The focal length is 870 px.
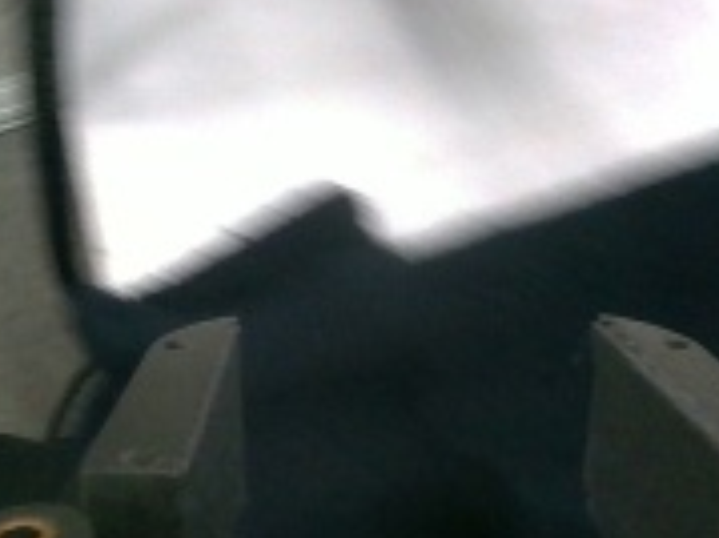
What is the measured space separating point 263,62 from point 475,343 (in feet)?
0.320

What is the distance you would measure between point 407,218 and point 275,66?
59mm

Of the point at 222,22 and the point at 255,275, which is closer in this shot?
the point at 255,275

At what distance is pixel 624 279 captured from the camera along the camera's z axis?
188mm

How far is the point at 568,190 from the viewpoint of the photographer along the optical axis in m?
0.202

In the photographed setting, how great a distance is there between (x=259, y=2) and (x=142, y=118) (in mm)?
49

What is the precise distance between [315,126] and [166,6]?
0.062 m

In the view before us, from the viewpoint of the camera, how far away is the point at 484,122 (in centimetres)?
21.4

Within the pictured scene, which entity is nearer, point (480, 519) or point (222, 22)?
point (480, 519)

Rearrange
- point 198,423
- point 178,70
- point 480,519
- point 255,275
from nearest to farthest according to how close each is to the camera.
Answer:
point 198,423 → point 480,519 → point 255,275 → point 178,70

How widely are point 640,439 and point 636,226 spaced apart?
11.2 centimetres

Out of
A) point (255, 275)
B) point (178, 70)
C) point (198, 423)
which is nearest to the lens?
point (198, 423)

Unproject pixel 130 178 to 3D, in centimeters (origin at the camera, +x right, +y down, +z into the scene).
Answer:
(-5.5, -2.1, 21.0)

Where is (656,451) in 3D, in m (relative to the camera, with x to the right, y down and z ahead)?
(0.030, 0.018, 0.087)

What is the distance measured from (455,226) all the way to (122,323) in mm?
76

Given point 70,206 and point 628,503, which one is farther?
point 70,206

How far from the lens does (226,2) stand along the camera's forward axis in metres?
0.243

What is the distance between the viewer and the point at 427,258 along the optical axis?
19.2 centimetres

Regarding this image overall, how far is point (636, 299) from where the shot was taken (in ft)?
0.611

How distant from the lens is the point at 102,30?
0.784 ft

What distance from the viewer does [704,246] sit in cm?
19.2

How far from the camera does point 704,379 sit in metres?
0.089

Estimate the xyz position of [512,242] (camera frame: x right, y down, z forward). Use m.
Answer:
(0.033, -0.005, 0.194)
